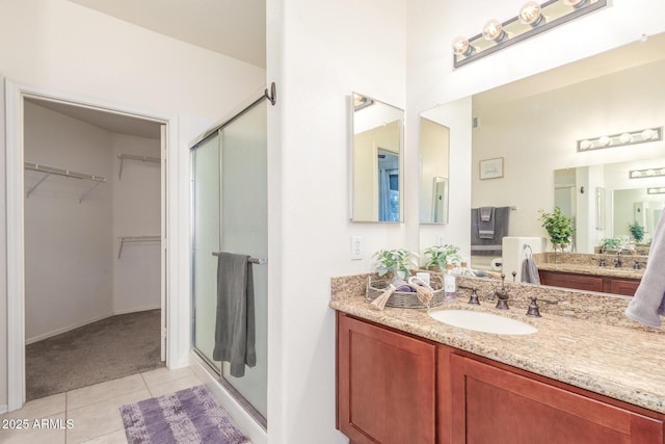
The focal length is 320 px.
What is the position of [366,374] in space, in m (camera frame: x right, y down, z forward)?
(0.14, 0.64, 1.32)

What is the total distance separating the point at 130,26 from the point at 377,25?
197 cm

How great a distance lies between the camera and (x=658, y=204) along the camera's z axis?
42.6 inches

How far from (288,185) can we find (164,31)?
212 centimetres

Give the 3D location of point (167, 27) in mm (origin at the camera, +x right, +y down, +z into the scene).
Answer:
(-1281, -1512, 2465)

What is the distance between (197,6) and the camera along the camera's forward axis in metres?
2.24

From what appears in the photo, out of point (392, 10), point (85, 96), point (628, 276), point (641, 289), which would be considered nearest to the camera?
point (641, 289)

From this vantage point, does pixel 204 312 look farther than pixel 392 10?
Yes

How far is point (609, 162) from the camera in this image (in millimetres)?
1204

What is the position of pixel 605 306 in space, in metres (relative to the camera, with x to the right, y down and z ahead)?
(0.97, 0.30, 1.12)

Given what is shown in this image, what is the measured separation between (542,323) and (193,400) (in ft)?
6.86

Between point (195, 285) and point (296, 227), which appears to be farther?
point (195, 285)

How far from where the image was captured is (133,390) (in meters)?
2.22

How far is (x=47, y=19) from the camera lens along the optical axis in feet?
6.89

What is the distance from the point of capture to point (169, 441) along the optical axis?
168 cm

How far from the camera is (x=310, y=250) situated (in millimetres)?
1420

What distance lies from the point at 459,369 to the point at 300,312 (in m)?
0.68

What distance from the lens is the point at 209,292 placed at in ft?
7.92

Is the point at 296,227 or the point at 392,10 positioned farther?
the point at 392,10

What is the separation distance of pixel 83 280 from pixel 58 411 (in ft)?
7.34

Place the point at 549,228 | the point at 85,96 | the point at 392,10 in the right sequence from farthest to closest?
the point at 85,96 > the point at 392,10 > the point at 549,228

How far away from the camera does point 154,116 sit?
8.29 feet

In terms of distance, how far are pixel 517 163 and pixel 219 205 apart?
5.99 ft
